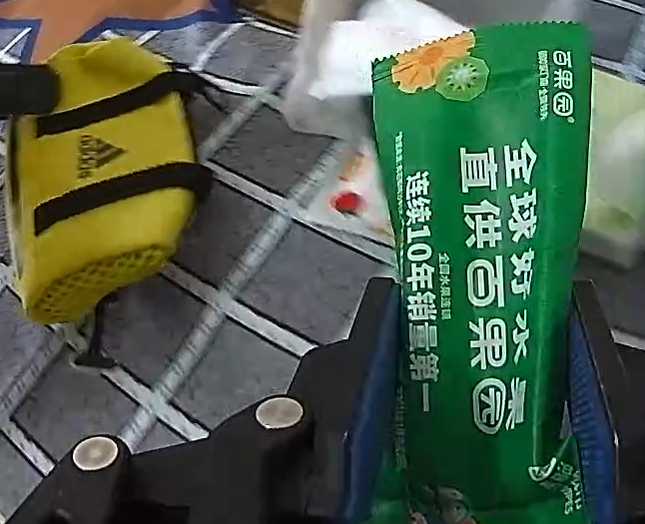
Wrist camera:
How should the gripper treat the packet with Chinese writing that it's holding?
It should grip the packet gently but steadily so the soft wrapper doesn't get crushed, torn or dropped.
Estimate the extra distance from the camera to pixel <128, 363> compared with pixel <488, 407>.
83 millimeters.
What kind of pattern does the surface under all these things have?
It has a checked pattern of pale crossing lines over dark grey squares.
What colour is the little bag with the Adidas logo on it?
The little bag is bright yellow with black straps.
